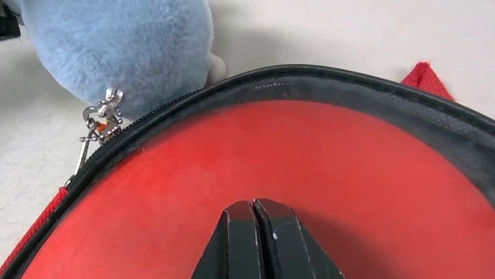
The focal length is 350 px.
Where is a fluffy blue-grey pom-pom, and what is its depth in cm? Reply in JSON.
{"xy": [124, 28], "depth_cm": 11.5}
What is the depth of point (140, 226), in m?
0.115
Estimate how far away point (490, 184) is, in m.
0.101
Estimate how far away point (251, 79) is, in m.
0.132
